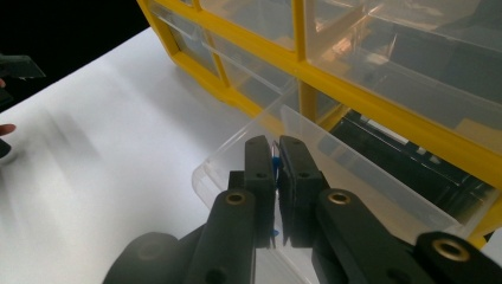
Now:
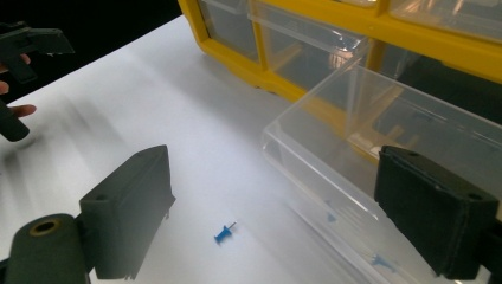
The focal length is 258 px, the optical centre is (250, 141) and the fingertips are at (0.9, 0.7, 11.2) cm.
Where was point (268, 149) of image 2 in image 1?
[196, 187]
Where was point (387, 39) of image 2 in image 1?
[308, 82]
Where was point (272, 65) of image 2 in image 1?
[234, 83]
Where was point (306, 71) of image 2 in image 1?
[260, 93]
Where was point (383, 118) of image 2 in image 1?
[321, 144]
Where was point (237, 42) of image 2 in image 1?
[202, 58]
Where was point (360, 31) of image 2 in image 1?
[289, 71]
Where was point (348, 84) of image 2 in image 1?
[281, 118]
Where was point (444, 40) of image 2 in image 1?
[347, 90]
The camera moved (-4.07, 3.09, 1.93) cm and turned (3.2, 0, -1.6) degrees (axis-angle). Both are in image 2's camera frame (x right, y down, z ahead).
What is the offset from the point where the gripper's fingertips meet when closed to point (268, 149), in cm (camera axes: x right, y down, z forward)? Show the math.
Match in image 1: (196, 187)
Lens distortion: small
With the camera's turn undone = (196, 187) rotated by (-3.2, 0, 1.6) degrees = (194, 200)
Disparity in x = 194 - 268 = -74 px
Pixels from centre = 194 - 250 = -56 px
Depth = (focal length * move right - pixels from centre * move ahead) / disparity = (258 * (-4.07) - (-56) * 1.93) / (-74) = (-1050.06 - (-108.08)) / (-74) = -941.98 / (-74) = 12.7 cm
Right of the camera = (x - centre x) * depth / focal length = (268 - 250) * 12.7 / 258 = 0.9 cm
Down from the camera = (y - centre y) * depth / focal length = (149 - 141) * 12.7 / 258 = 0.4 cm
Offset = (right, down, depth) - fingertips = (0.9, 0.4, 12.7) - (0.9, 0.7, 11.2) = (0.0, -0.3, 1.5) cm
Between the fingers? maybe
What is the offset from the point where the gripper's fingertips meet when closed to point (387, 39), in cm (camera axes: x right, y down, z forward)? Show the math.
Match in image 1: (308, 82)
Lens distortion: small
With the camera's turn undone = (308, 82) rotated by (-3.2, 0, 1.6) degrees = (309, 99)
Disparity in x = 309 - 387 = -78 px
Pixels from centre = 309 - 250 = 59 px
Depth = (focal length * move right - pixels from centre * move ahead) / disparity = (258 * (-4.07) - 59 * 1.93) / (-78) = (-1050.06 - 113.87) / (-78) = -1163.93 / (-78) = 14.9 cm
Right of the camera = (x - centre x) * depth / focal length = (387 - 250) * 14.9 / 258 = 7.9 cm
Down from the camera = (y - centre y) * depth / focal length = (39 - 141) * 14.9 / 258 = -5.9 cm
Offset = (right, down, depth) - fingertips = (7.9, -5.9, 14.9) - (0.9, 0.7, 11.2) = (7.0, -6.6, 3.7) cm
Between the fingers? no
